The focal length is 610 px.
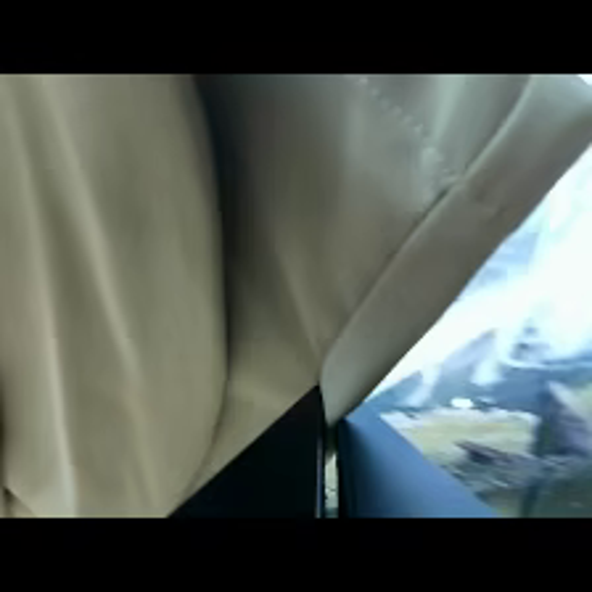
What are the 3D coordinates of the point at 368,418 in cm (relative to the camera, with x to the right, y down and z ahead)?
(2.6, 2.1, 14.2)

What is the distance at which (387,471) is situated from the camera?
11.3 cm

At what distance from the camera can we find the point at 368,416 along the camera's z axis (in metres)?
0.144

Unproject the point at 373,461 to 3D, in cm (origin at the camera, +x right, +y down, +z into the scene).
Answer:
(2.2, 2.6, 11.8)

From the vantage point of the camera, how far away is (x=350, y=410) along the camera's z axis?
0.144 meters

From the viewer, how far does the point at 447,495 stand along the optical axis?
105 mm

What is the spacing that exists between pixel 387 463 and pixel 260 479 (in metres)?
0.025

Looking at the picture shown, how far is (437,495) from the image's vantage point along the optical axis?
10.5 centimetres

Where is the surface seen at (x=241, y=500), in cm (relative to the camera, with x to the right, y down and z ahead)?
(-0.3, 2.9, 10.2)

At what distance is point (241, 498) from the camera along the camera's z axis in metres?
0.103

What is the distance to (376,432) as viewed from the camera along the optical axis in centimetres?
13.4

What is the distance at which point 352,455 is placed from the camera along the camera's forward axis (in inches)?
4.83

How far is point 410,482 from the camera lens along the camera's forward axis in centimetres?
10.9
